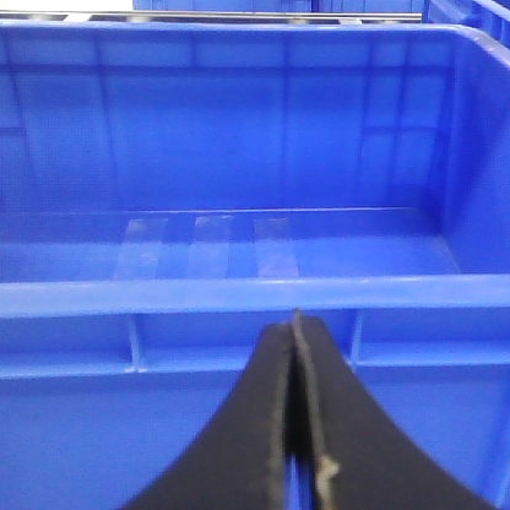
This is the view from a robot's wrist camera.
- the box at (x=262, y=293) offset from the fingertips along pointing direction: 0.07 m
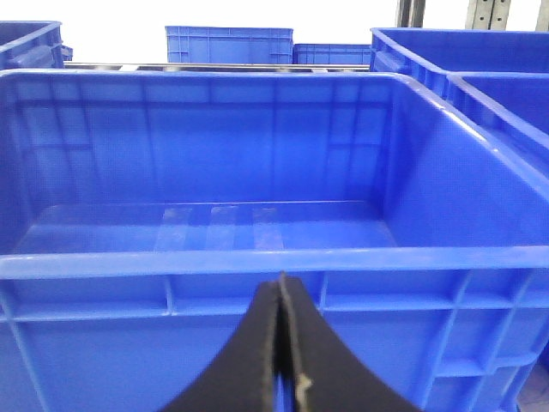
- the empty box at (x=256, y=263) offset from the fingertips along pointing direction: 0.07 m
